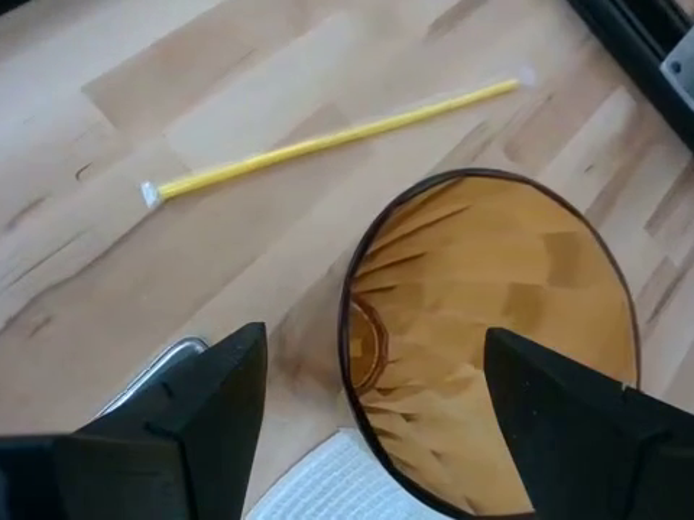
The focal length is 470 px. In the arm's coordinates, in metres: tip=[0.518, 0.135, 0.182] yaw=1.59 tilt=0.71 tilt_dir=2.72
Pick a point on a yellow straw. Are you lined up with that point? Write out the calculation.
Yellow straw: at (221, 174)
Where the gripper would land, going straight down: (260, 378)
Gap right in the image ≈ -0.029 m
Gap up in the image ≈ 0.110 m
Image right, in the arm's axes = (cos(yaw), sin(yaw)) = (cos(1.59), sin(1.59)) = (-0.019, 1.000)
Image up, in the arm's axes = (-sin(yaw), cos(yaw)) = (-1.000, -0.019)
Move = gap right × image right + gap up × image up = -0.029 × (-0.019, 1.000) + 0.110 × (-1.000, -0.019) = (-0.109, -0.031) m
New position = tip + move = (0.518, 0.135) + (-0.109, -0.031) = (0.409, 0.104) m
Length of the move = √((-0.109)² + (-0.031)²) = 0.113 m
Lined up (within 0.02 m)? 0.113 ≥ 0.02, so no
